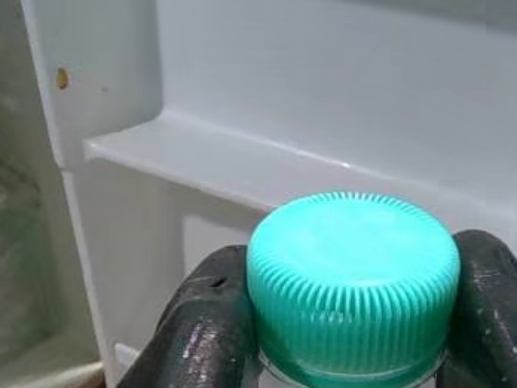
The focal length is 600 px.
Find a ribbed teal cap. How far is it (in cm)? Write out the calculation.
Pixel: (352, 272)
Opposite edges: (251, 296), (453, 296)
Span in the image = 453 - 251 = 202 px
True span: about 2.7 cm
Distance from the camera = focal length * true span / span in the image = 600 * 2.7 / 202 = 8.0 cm
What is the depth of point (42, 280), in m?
0.74
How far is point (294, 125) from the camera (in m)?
0.43
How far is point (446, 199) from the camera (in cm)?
40.0
